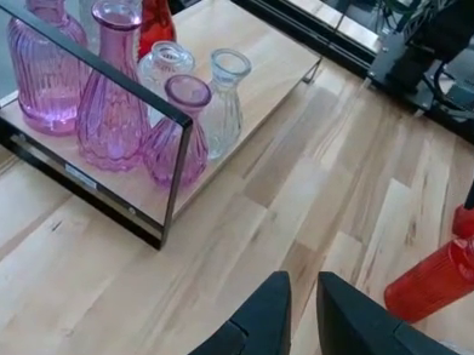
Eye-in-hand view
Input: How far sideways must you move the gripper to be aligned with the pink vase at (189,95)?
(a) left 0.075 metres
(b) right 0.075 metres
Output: (a)
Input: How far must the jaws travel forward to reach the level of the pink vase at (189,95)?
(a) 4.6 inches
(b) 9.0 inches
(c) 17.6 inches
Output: (b)
